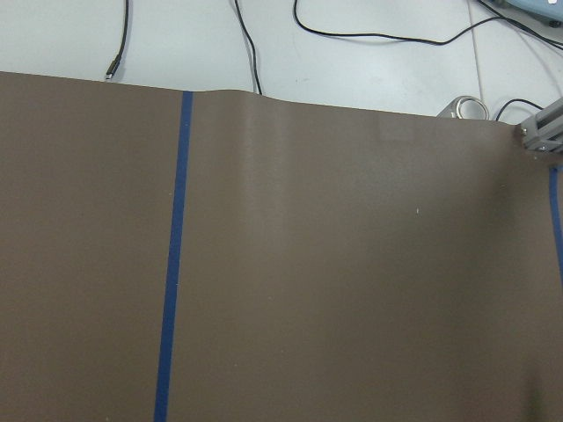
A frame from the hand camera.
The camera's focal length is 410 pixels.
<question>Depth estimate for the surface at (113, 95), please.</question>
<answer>Approximately 39.9 cm.</answer>
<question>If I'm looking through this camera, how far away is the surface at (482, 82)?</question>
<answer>Approximately 61.0 cm.</answer>
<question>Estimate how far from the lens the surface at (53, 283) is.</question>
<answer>Approximately 34.5 cm.</answer>
